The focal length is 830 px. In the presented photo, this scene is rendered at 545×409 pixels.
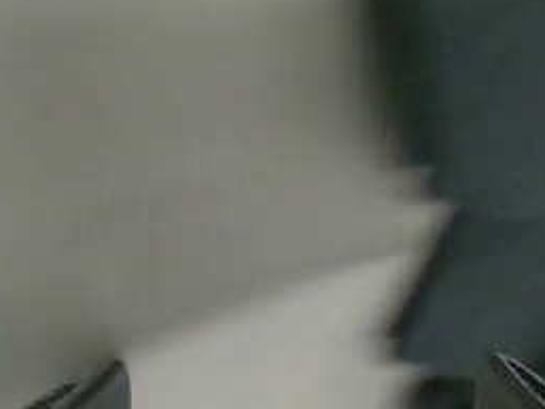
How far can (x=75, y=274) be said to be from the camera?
5.19 inches

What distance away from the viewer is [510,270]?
6.68 inches

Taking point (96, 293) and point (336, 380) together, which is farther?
point (336, 380)

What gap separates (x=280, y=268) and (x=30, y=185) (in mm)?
50

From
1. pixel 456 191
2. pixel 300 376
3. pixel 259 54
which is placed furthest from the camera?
pixel 300 376

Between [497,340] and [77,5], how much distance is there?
0.12 m

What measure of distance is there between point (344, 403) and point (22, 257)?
0.293ft

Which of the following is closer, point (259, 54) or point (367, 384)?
point (259, 54)

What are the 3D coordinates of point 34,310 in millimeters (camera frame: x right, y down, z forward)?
(-37, 17, 132)

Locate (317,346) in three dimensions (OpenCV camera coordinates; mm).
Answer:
(9, 29, 170)

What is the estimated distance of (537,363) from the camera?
0.18 m

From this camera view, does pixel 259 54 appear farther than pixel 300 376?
No

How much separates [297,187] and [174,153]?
0.03 metres

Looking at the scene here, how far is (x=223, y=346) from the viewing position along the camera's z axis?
0.16 meters

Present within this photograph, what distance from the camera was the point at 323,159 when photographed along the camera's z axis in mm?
143

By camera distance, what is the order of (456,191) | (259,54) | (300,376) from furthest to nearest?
(300,376)
(456,191)
(259,54)

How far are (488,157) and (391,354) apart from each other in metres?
0.06

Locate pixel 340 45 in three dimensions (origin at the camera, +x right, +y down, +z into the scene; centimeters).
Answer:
(1.1, -2.5, 13.2)

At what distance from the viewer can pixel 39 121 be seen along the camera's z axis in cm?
11.6

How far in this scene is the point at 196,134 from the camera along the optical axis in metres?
0.13

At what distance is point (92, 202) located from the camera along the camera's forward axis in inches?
4.97

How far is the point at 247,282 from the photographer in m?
0.15
